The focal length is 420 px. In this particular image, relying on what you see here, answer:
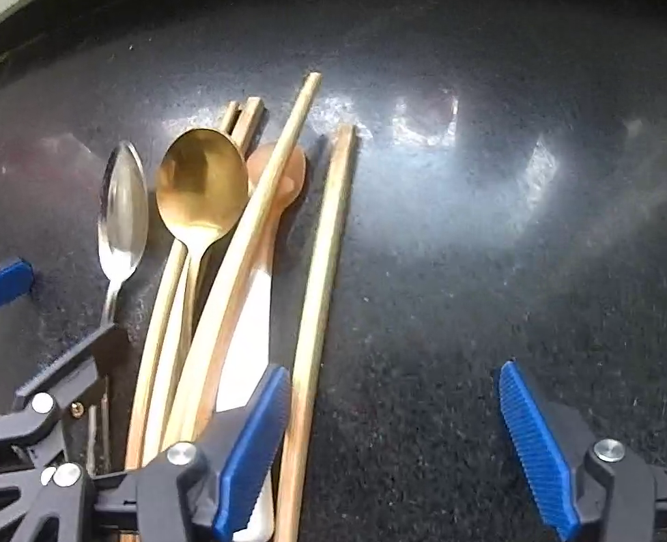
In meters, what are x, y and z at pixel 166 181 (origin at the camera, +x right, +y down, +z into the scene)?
(-0.061, -0.031, 0.140)

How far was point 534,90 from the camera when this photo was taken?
0.466 ft

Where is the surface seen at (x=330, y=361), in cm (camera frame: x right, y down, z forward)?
(-0.1, 2.9, 13.1)

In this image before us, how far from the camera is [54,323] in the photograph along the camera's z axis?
0.162 metres

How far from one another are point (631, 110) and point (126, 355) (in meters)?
0.225

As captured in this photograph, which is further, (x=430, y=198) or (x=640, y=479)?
(x=430, y=198)

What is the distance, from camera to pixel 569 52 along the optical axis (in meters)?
0.144

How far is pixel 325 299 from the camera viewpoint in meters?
0.134

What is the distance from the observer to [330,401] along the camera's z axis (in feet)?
0.419

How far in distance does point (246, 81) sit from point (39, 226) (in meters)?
0.132

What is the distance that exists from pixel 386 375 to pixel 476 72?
0.123 m

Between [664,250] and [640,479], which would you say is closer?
[640,479]

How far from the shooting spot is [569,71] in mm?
141

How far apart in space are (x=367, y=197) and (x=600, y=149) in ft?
0.299

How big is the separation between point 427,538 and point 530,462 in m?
0.049

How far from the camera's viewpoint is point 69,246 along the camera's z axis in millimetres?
171

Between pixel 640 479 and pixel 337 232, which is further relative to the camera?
pixel 337 232

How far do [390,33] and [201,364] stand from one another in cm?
15.4

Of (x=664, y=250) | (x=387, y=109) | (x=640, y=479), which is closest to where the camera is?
(x=640, y=479)

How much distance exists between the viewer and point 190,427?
0.391 feet

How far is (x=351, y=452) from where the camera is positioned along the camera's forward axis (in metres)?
0.122

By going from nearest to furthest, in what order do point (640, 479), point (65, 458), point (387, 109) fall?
point (640, 479), point (65, 458), point (387, 109)

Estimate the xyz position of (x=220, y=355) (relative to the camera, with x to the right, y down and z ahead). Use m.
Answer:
(-0.036, 0.026, 0.127)
